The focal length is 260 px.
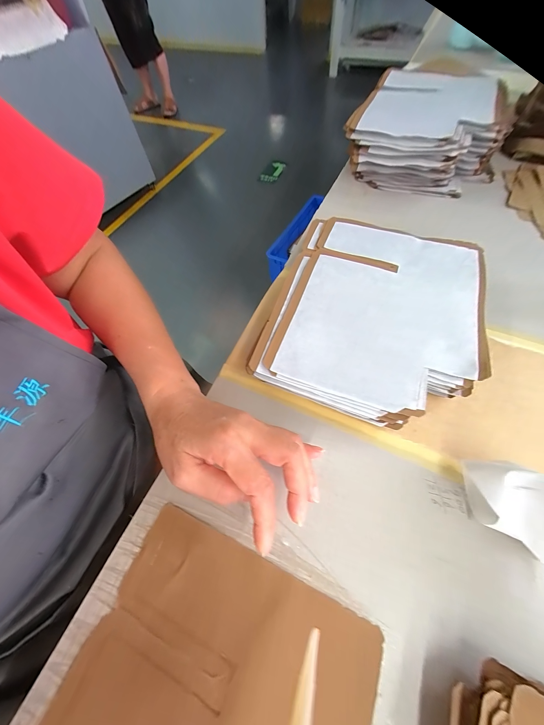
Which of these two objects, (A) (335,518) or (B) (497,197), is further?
(B) (497,197)

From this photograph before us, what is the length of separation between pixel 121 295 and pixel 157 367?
0.10m

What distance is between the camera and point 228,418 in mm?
198

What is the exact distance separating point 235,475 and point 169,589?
115 millimetres

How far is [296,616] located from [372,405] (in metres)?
0.17

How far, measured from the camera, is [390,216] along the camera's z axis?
1.430 ft

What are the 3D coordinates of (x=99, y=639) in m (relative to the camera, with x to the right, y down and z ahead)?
(-0.127, 0.204, 0.189)

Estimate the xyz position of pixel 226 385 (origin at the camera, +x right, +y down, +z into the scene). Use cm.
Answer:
(-5.0, 2.6, 28.0)

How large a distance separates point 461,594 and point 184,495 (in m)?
0.23

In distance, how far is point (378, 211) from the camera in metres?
0.43

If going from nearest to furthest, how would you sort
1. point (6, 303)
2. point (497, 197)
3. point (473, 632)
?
point (6, 303) < point (473, 632) < point (497, 197)

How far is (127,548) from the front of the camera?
0.21 meters

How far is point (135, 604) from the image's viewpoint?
0.649 ft

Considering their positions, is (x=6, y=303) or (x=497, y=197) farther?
(x=497, y=197)

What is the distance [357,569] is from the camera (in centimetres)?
20.3

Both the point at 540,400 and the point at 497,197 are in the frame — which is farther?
the point at 497,197

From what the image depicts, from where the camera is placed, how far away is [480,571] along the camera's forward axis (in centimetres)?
19.8

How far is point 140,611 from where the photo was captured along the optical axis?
19.5 centimetres

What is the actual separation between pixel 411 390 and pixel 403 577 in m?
0.15

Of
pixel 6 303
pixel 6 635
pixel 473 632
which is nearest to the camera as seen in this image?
pixel 6 303

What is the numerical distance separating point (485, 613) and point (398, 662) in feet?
0.24

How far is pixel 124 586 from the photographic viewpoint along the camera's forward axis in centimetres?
20.3

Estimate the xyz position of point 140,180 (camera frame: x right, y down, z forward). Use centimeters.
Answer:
(-81.5, -112.8, 159.1)
